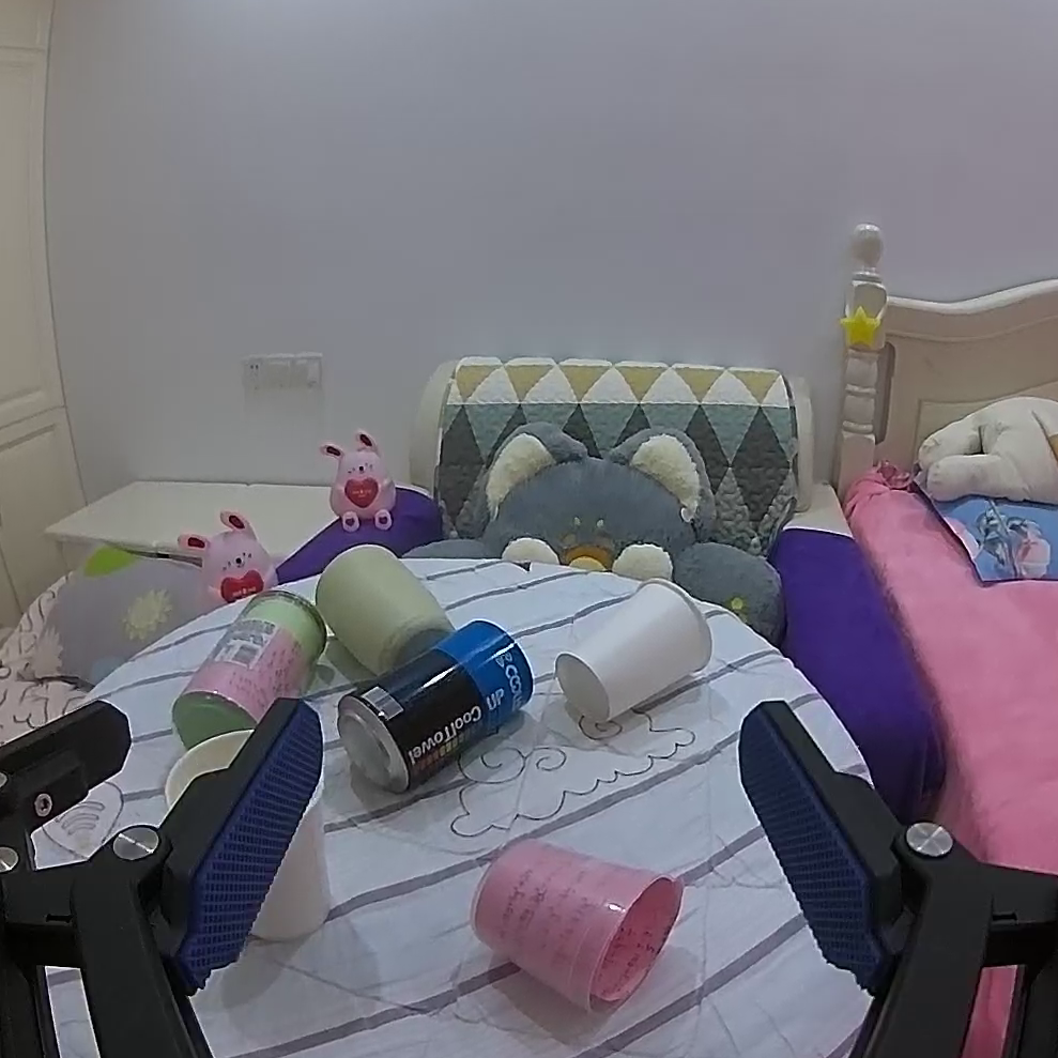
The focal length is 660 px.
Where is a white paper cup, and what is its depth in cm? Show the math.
Pixel: (648, 643)
Edges: (572, 705), (697, 606)
Span in the image = sqrt((697 - 572)^2 + (705 - 606)^2) = 159 px
True span ≈ 10.5 cm
Distance = focal length * true span / span in the image = 660 * 10.5 / 159 = 43.6 cm
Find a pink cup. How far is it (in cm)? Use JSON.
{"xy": [583, 922], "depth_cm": 22.3}
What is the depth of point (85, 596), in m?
1.185
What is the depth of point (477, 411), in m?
1.246
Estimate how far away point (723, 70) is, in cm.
100.0
